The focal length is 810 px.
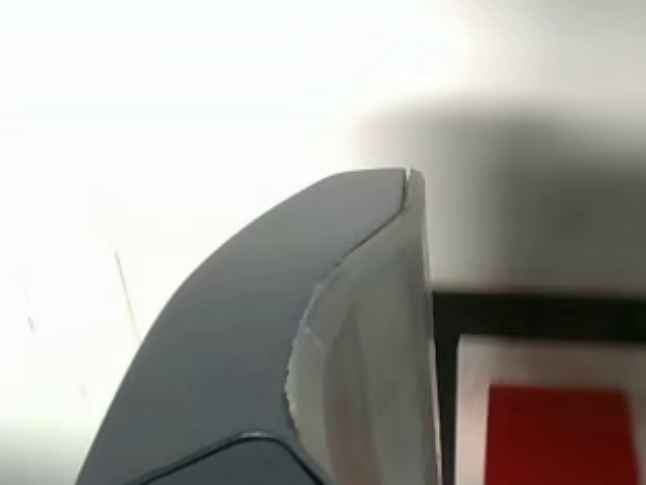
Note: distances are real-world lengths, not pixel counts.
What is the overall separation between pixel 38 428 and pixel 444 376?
0.141 meters

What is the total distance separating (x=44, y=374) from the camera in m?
0.267

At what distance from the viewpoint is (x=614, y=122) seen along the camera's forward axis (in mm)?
187

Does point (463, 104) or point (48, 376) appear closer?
point (463, 104)

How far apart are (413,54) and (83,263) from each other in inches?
4.54

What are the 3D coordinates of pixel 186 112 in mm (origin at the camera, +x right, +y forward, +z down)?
(-34, 209, -33)

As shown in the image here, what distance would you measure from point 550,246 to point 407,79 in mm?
58

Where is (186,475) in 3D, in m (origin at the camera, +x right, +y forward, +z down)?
(-0.012, 0.073, 0.021)

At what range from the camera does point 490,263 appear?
214mm

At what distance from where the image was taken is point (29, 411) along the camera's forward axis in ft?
0.912

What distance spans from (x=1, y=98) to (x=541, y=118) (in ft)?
0.452

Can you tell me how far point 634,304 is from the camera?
212mm

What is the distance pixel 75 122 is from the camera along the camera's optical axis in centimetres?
21.7

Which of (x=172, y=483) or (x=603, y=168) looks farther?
(x=603, y=168)

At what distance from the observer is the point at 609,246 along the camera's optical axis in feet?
0.671

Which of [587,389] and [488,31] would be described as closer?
[488,31]

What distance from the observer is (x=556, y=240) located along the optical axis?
0.207 meters

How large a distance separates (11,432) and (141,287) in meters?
0.086

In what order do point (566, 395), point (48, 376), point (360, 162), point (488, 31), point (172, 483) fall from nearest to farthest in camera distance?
point (172, 483), point (488, 31), point (360, 162), point (566, 395), point (48, 376)

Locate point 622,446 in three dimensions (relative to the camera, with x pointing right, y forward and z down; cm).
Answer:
(8.2, 21.2, 5.6)

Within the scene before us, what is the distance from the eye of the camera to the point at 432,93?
0.633ft

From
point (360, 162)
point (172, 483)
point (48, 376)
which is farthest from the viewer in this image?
point (48, 376)

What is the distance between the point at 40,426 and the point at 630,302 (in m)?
0.196
